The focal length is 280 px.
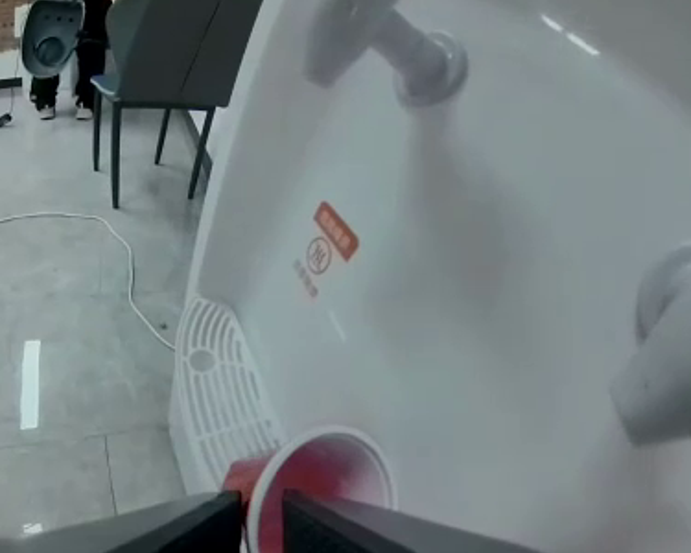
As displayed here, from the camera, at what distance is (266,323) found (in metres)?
0.171

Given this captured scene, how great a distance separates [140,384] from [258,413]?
52.2 cm

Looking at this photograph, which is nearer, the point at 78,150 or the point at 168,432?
the point at 168,432

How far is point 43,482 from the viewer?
0.715 ft

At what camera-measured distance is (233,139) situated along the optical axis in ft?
0.464

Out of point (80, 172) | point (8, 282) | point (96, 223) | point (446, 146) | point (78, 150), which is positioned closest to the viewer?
point (446, 146)

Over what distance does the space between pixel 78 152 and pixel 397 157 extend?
1.620m

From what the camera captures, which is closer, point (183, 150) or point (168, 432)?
point (168, 432)

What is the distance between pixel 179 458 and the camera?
15.01 inches

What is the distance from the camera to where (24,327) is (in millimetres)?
384

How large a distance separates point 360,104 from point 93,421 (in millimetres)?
665

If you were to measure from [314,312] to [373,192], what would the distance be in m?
0.062

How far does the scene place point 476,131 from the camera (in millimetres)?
89

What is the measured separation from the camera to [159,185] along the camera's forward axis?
104.0cm

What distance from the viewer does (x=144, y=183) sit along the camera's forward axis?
1004mm

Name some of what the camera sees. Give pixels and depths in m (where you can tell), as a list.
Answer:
- slotted drip grille [207, 384]: 0.164 m
- water dispenser [502, 233]
- red cup [319, 487]

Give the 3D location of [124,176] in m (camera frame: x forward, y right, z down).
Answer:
(0.976, -0.901, -0.500)

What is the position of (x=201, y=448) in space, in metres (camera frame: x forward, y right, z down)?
(0.132, -0.085, 0.105)
